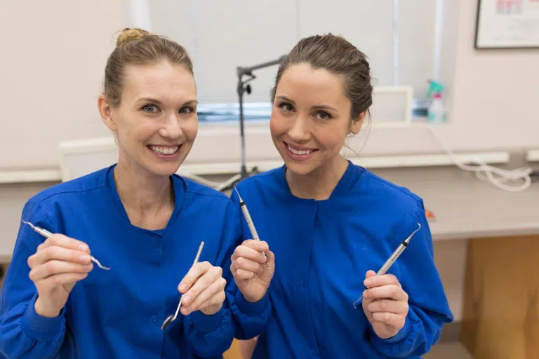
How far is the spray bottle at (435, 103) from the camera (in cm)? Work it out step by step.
Edges: (435, 80), (436, 123)
True size: about 22.3 cm
Size in the image = sqrt((436 - 435)^2 + (123 - 80)^2) = 43 px
Focal length: about 420 px
Depth = focal length * true size / size in the image = 420 * 22.3 / 43 = 217.8 cm
